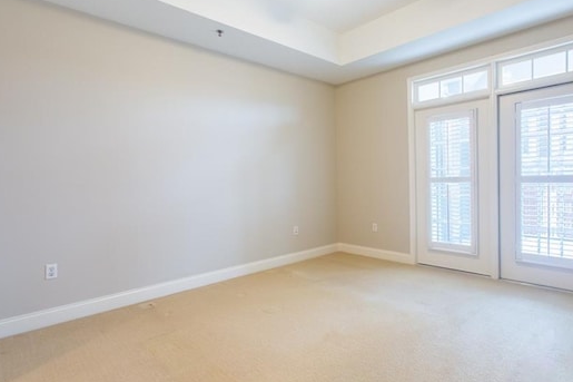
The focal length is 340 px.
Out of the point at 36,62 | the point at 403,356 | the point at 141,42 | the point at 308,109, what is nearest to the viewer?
the point at 403,356

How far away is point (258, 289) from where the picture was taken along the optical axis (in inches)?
141

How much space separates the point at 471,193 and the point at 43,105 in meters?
4.17

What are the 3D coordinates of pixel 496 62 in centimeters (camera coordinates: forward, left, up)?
(347, -223, 136)

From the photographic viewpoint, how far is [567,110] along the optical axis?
3.00 m

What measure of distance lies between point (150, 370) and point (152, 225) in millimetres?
1565

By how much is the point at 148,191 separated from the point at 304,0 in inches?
96.3

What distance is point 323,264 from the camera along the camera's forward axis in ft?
14.7

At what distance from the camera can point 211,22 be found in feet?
10.3

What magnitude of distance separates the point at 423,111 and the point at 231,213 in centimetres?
264

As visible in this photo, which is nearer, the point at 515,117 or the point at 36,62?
the point at 36,62

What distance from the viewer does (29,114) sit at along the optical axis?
2774 millimetres

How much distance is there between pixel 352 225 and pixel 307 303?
2166mm

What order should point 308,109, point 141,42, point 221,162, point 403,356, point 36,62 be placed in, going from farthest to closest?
point 308,109 > point 221,162 > point 141,42 > point 36,62 > point 403,356

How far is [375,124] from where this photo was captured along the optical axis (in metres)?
4.67

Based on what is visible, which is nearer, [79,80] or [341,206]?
[79,80]

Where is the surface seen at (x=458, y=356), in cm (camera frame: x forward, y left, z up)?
(207, -106, -102)

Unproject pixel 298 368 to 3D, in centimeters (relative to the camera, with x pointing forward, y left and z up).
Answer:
(205, -8, -104)

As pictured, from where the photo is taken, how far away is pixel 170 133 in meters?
3.51

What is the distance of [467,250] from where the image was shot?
3.81m

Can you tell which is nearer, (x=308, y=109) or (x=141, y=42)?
(x=141, y=42)

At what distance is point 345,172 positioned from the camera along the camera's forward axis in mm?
5114

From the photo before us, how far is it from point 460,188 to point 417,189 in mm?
527
